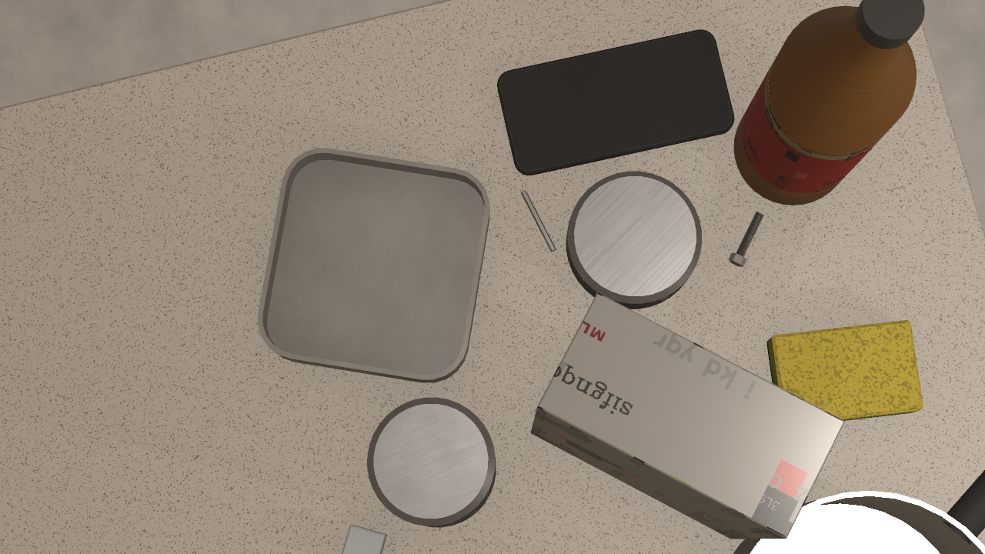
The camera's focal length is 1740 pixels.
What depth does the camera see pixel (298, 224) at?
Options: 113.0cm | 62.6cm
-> 113.0cm
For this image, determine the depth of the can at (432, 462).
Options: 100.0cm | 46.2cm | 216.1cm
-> 100.0cm
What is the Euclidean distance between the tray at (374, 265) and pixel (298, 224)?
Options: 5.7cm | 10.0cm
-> 5.7cm
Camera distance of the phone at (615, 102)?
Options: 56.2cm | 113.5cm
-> 113.5cm
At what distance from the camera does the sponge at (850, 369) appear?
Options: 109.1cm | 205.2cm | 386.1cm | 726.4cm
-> 109.1cm
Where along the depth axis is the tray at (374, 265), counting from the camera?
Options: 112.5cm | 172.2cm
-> 112.5cm
